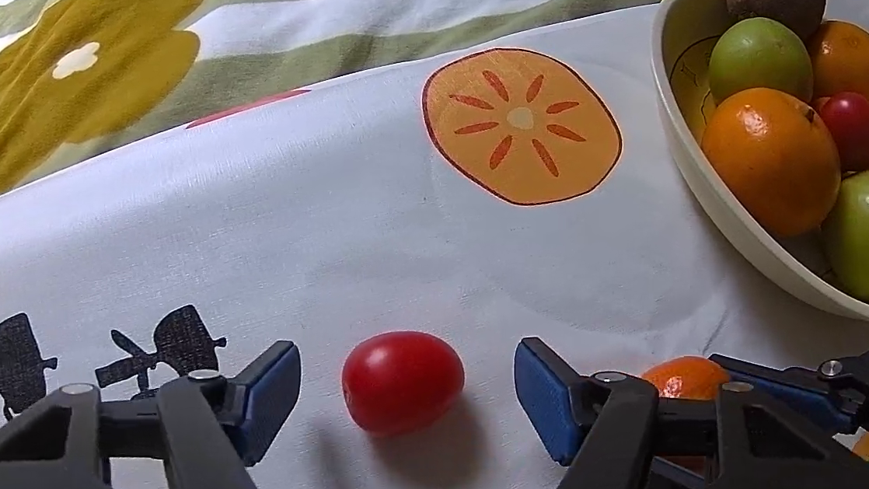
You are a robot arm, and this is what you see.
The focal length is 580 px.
- Is the small red tomato seen at 403,382 thinner than 70 millimeters in width?
= yes
- When the small red tomato seen at 403,382 is moved to the white printed cloth seen at 341,211, is the motion up or down in the image?
= up
